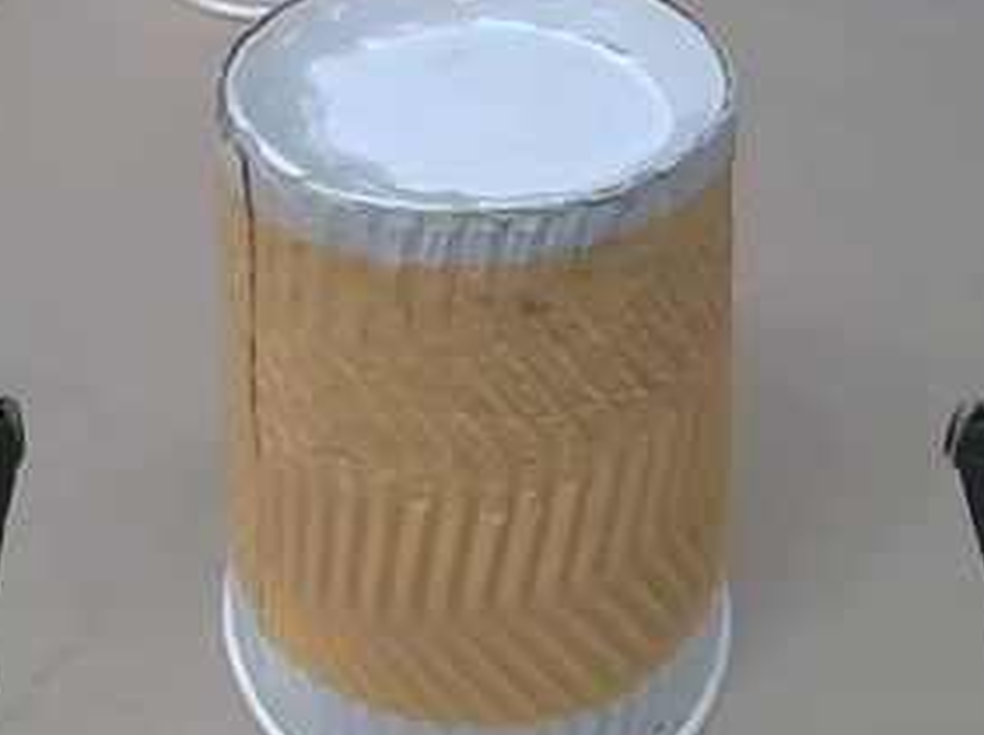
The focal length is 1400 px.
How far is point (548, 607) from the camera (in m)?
0.16
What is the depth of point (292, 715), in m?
0.18
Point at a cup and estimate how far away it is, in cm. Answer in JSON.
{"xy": [481, 145], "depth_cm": 14.7}
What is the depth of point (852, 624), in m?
0.19
